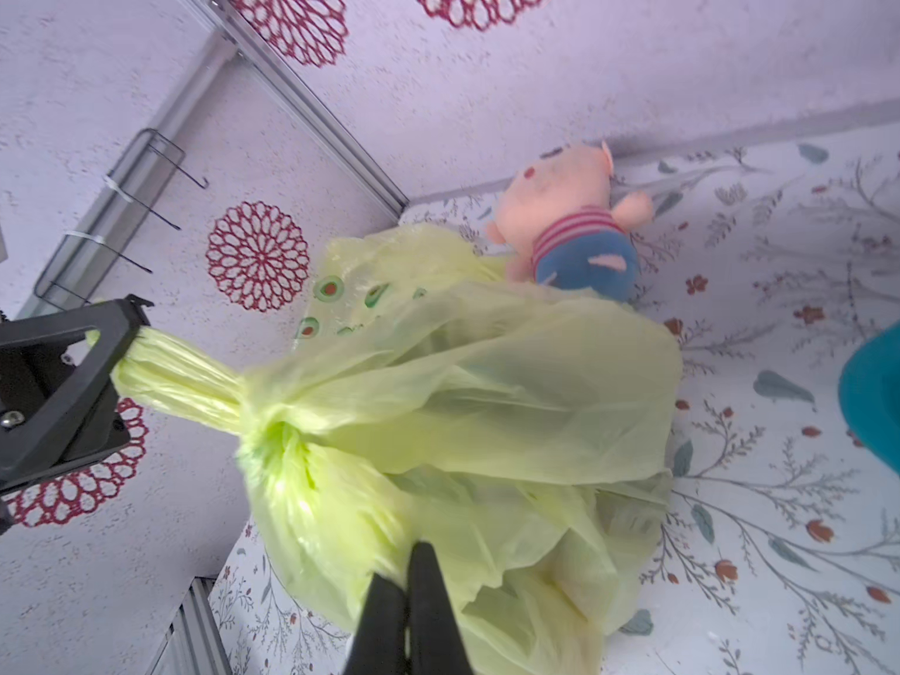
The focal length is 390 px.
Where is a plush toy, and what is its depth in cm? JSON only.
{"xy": [558, 220], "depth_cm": 36.7}
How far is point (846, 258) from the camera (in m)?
0.275
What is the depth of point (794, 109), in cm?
35.3
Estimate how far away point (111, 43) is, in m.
0.513
